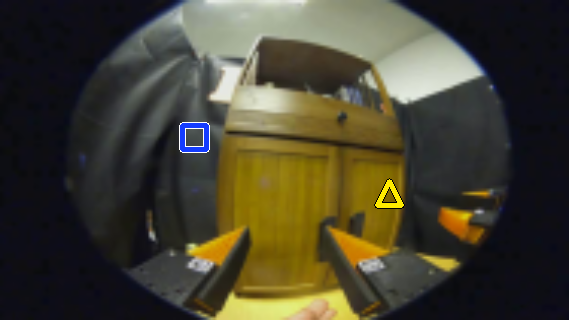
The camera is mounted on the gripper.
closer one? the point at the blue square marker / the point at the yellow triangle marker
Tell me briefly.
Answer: the point at the yellow triangle marker
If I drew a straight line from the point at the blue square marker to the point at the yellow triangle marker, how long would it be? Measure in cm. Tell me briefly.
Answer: approx 67.3 centimeters
